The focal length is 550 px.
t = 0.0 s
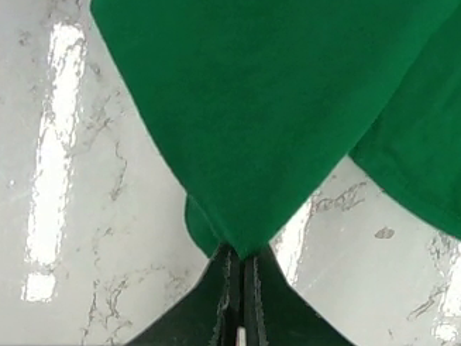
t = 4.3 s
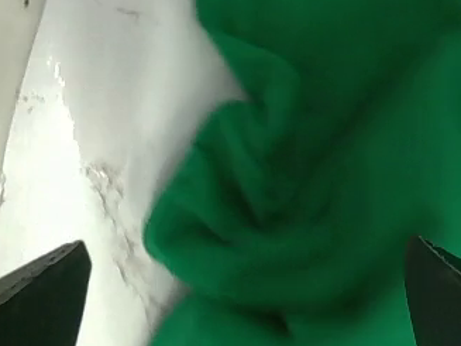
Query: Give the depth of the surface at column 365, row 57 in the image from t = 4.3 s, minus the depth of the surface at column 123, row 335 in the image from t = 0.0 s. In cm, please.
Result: -7.8 cm.
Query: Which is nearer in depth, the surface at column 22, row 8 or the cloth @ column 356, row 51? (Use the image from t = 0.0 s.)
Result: The cloth @ column 356, row 51.
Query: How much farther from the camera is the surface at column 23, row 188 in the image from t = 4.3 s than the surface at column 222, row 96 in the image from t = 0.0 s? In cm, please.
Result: 3.1 cm.
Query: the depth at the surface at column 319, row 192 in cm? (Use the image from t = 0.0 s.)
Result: Roughly 28.9 cm.
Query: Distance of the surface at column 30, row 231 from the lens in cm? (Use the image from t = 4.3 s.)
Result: Roughly 22.6 cm.
